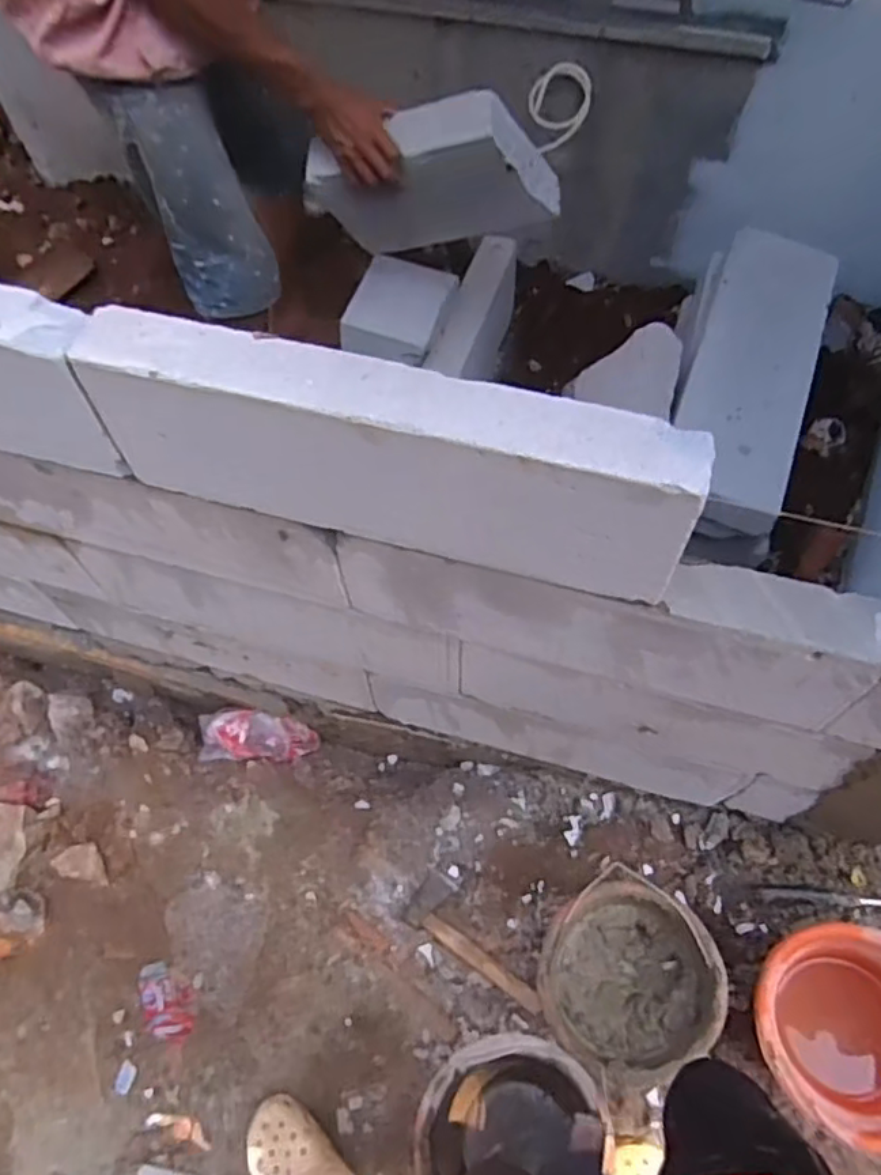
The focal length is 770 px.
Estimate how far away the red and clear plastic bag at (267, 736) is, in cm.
149.4
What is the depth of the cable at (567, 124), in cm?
150.0
